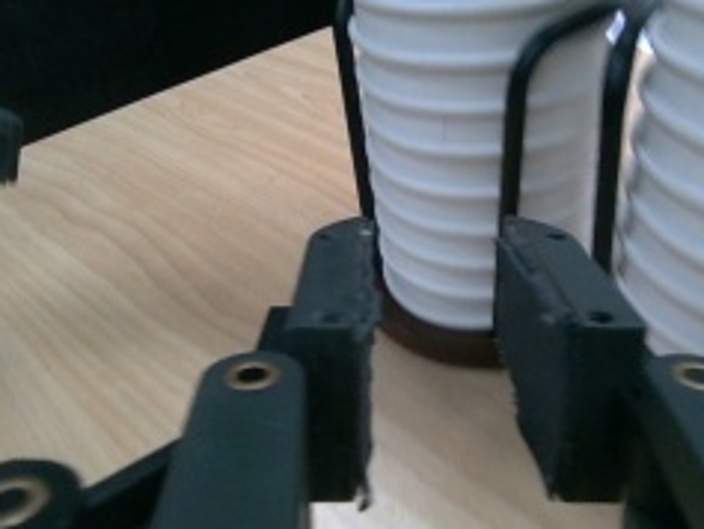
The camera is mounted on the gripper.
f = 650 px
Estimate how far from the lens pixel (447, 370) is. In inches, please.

9.7 inches

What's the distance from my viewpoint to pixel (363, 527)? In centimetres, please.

20.2 centimetres

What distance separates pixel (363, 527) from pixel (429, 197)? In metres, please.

0.106 metres

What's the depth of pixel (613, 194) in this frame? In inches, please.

6.7 inches

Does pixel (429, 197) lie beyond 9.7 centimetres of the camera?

yep

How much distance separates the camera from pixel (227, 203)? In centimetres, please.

36.1 centimetres

